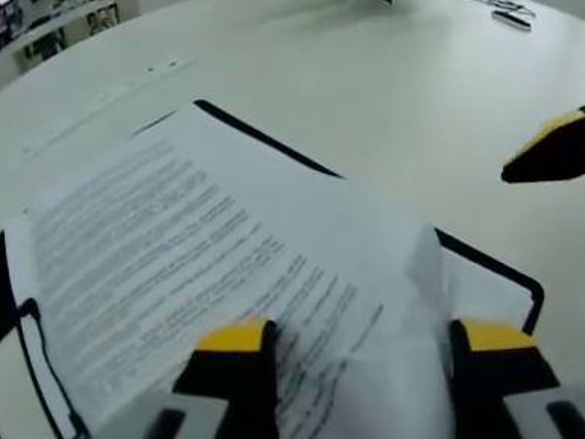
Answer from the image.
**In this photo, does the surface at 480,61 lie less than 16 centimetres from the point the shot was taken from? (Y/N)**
N

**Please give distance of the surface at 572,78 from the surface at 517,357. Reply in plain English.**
I'd say 49.2 centimetres.

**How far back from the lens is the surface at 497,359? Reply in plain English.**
Close to 7.1 centimetres.

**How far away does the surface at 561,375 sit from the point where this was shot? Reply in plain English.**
Roughly 9.8 centimetres.

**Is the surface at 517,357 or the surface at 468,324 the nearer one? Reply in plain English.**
It looks like the surface at 517,357 is nearer.

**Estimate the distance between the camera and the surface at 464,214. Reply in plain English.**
The surface at 464,214 sits about 17.2 centimetres away.

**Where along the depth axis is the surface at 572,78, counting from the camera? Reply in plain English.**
It's roughly 30.7 centimetres from the lens.

